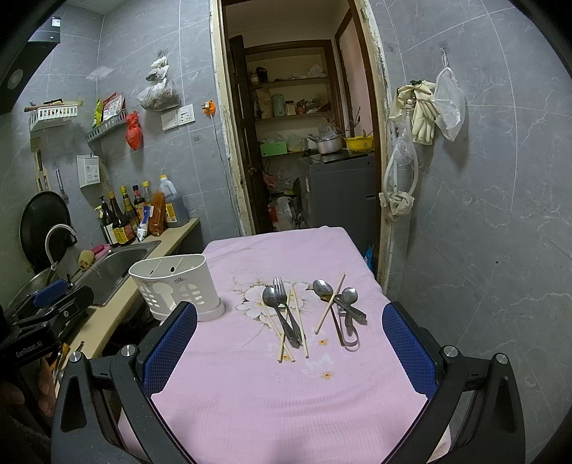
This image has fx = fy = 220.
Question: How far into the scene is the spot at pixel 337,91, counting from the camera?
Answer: 67.3 inches

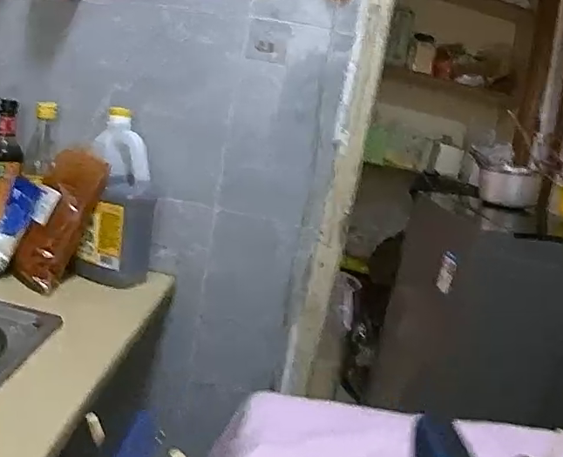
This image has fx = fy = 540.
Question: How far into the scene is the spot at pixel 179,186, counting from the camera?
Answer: 32.0 inches

